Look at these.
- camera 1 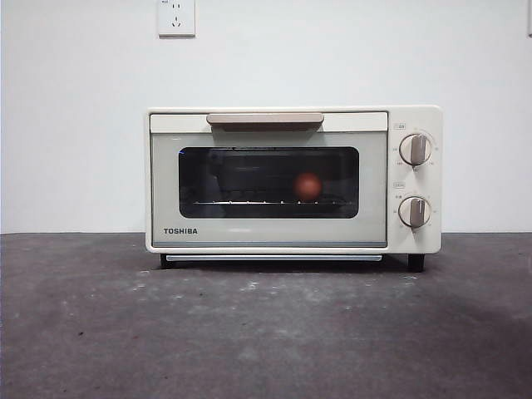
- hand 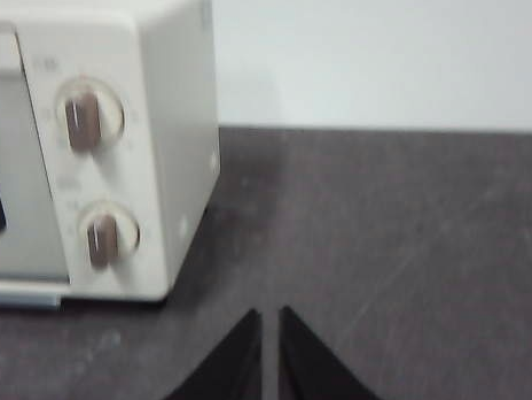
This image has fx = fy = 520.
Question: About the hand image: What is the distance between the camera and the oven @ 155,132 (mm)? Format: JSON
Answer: {"answer_mm": 291}

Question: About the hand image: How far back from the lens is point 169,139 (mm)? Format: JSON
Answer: {"answer_mm": 318}

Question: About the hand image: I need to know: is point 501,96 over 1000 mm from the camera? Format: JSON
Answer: {"answer": false}

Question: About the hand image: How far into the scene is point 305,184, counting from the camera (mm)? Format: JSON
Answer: {"answer_mm": 558}

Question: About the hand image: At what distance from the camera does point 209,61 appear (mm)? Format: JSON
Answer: {"answer_mm": 430}

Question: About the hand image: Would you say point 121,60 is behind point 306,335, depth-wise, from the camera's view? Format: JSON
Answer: {"answer": true}

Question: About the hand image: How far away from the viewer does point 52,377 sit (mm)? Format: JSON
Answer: {"answer_mm": 311}

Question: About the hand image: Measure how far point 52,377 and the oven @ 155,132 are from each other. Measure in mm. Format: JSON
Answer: {"answer_mm": 159}

